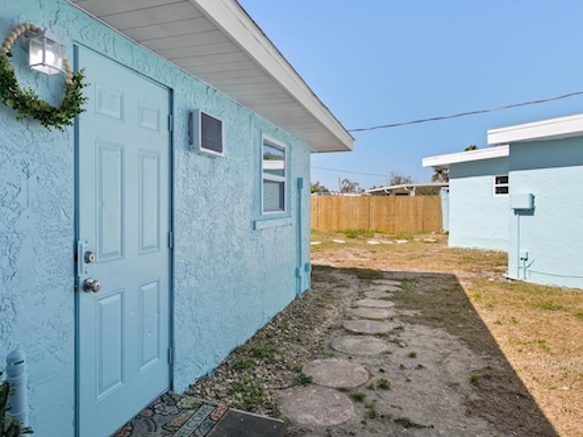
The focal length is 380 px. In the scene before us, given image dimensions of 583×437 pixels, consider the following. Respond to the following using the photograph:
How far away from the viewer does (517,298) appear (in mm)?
7157

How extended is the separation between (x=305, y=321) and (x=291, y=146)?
9.18 ft

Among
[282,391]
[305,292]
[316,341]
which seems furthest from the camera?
[305,292]

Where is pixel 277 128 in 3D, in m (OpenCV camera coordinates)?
(-0.23, -1.34, 5.62)

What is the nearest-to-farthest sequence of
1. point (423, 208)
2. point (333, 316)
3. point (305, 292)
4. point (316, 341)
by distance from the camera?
1. point (316, 341)
2. point (333, 316)
3. point (305, 292)
4. point (423, 208)

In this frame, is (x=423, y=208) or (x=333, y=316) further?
(x=423, y=208)

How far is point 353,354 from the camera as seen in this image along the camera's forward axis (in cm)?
434

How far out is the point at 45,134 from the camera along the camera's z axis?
1802 mm

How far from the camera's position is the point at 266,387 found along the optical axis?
11.3 feet

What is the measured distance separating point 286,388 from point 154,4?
10.3 ft

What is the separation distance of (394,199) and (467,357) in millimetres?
14868

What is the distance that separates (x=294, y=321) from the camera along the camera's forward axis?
550cm

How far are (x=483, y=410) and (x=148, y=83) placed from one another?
3657 millimetres

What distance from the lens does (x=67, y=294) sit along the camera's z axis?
6.50ft

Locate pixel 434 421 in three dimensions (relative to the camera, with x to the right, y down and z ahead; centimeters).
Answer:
(106, 153, 309)

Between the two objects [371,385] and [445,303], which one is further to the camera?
[445,303]

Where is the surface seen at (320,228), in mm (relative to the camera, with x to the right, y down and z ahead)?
(1400, 489, 20162)

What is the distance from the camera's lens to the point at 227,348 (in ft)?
13.2

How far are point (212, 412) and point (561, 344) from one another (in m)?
4.20

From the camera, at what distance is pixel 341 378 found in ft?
12.3

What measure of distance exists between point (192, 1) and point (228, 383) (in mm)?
3084

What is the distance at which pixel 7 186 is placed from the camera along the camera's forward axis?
63.3 inches

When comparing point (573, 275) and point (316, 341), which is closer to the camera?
point (316, 341)
